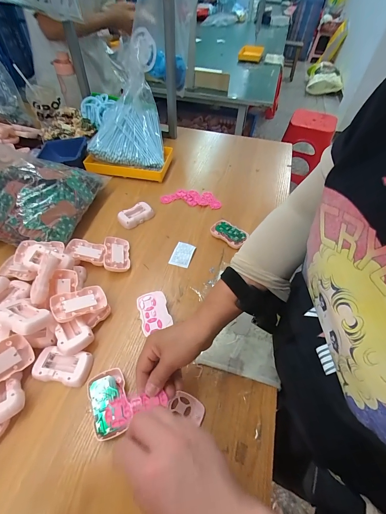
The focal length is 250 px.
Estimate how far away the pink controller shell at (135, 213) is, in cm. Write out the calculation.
Opposite edges: (119, 223), (151, 207)
Physical size ~ 9.4 cm
Size in the image = sqrt((151 - 119)**2 + (223 - 207)**2) = 36 px
Depth = focal length * physical size / size in the image = 250 * 9.4 / 36 = 65.3 cm
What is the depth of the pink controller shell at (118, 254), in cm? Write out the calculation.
Opposite edges: (116, 237), (116, 272)
Physical size ~ 8.0 cm
Size in the image = 272 - 237 = 35 px
Depth = focal length * physical size / size in the image = 250 * 8.0 / 35 = 57.1 cm
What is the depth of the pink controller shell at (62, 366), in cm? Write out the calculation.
Opposite edges: (35, 361), (89, 372)
Physical size ~ 9.3 cm
Size in the image = sqrt((89 - 35)**2 + (372 - 361)**2) = 55 px
Depth = focal length * physical size / size in the image = 250 * 9.3 / 55 = 42.3 cm
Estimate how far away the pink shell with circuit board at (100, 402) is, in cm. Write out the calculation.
Opposite edges: (103, 372), (114, 437)
Physical size ~ 10.3 cm
Size in the image = sqrt((114 - 103)**2 + (437 - 372)**2) = 66 px
Depth = focal length * physical size / size in the image = 250 * 10.3 / 66 = 39.0 cm
